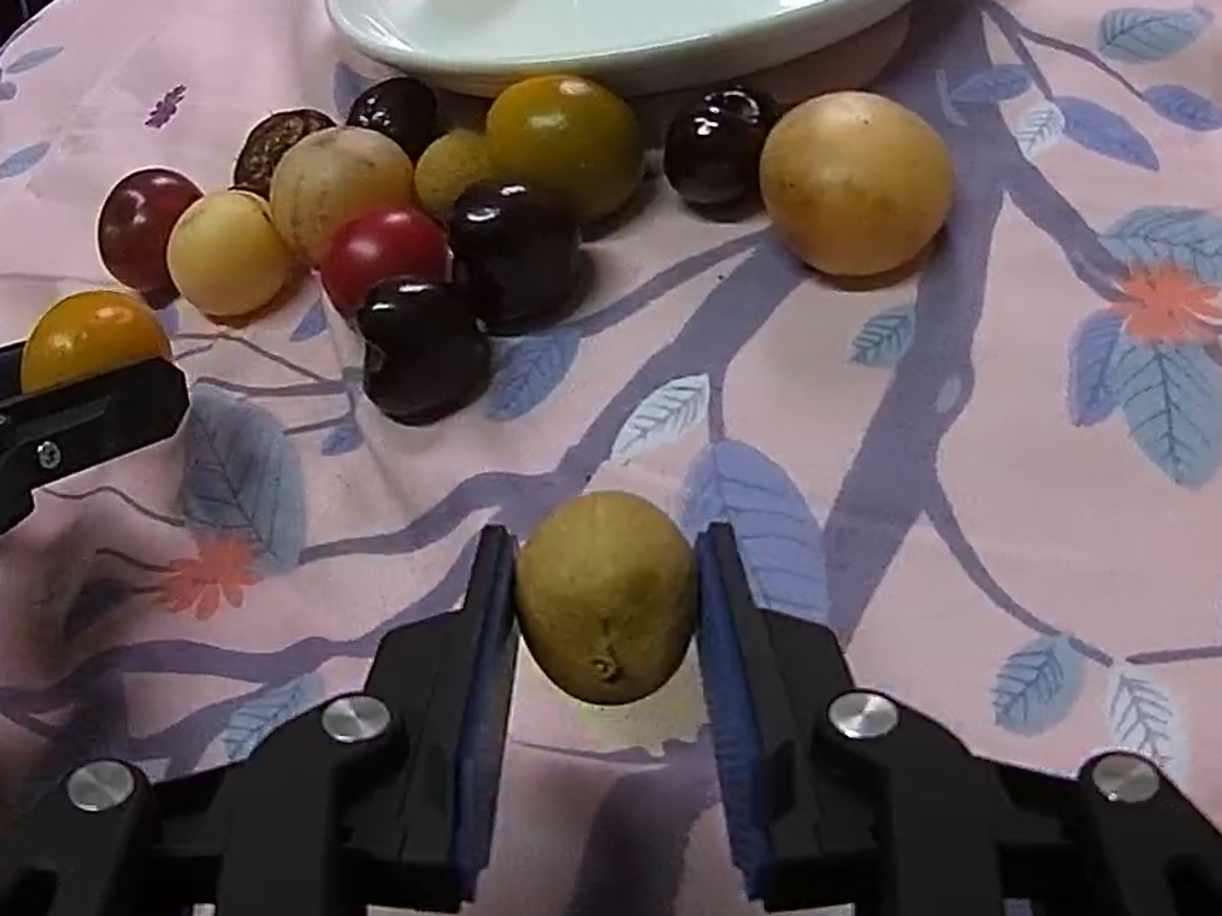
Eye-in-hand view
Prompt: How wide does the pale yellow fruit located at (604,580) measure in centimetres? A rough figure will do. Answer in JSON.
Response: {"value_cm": 2}

